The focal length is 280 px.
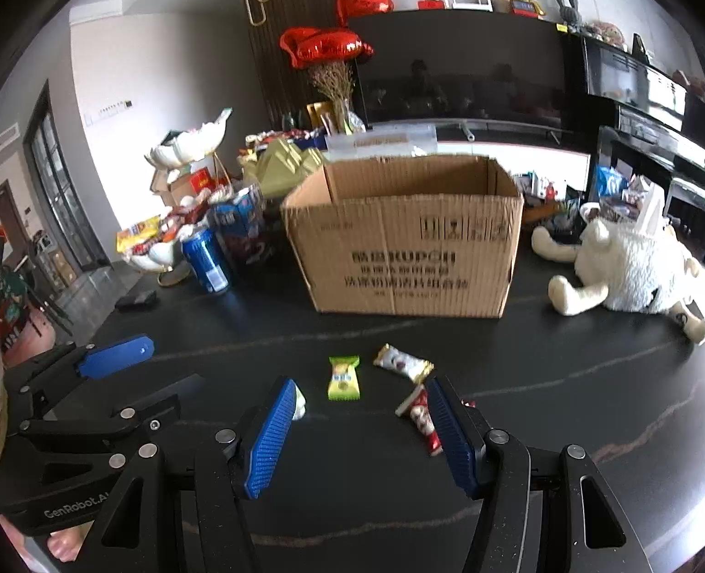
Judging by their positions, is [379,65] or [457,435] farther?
[379,65]

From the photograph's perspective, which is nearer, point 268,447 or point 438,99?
point 268,447

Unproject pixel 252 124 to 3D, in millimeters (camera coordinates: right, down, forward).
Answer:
(-1232, -1988, 2888)

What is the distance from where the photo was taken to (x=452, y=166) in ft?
1.077

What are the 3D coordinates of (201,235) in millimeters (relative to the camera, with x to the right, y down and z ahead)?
(-237, -82, 393)

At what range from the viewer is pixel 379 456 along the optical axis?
0.208 metres

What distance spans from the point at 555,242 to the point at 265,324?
0.443 metres

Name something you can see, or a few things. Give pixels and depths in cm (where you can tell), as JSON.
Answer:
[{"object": "open cardboard box", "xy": [404, 246], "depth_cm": 26.3}, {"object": "white plush toy", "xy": [628, 269]}, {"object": "red packet", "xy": [420, 418], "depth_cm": 21.2}, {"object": "green packet", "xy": [344, 378], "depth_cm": 26.9}, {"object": "blue can", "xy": [207, 262], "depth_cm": 40.8}]

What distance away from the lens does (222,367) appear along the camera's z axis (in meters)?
0.320

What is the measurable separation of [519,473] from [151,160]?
68.1 cm

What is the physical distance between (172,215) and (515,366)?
692mm

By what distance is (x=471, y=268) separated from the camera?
0.853ft

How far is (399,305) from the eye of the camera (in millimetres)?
320

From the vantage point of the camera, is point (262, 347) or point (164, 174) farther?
point (164, 174)

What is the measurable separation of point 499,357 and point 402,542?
0.203m

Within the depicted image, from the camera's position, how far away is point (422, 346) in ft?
0.957

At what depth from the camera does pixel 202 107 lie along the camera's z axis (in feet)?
7.100

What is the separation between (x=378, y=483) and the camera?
0.189 meters
